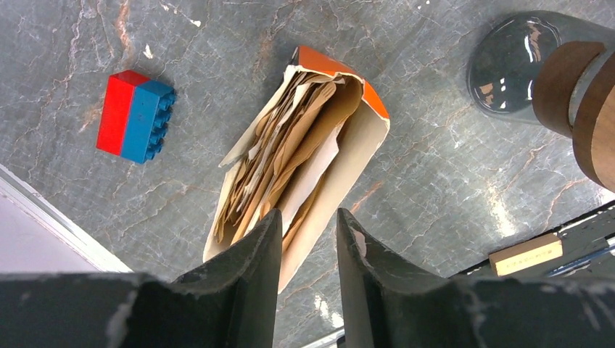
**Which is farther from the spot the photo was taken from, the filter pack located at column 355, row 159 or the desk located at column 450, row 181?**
The desk

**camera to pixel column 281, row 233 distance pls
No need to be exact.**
Approximately 134 millimeters

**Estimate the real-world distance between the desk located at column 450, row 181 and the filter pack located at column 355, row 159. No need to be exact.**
Approximately 196 millimeters

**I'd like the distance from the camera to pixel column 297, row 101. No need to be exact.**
Approximately 155 millimeters

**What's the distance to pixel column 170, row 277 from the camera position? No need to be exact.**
Approximately 361 millimeters

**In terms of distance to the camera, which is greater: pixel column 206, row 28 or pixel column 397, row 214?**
Pixel column 397, row 214

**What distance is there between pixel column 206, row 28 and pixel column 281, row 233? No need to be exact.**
Approximately 196 millimeters

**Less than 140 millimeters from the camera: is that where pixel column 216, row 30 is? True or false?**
False

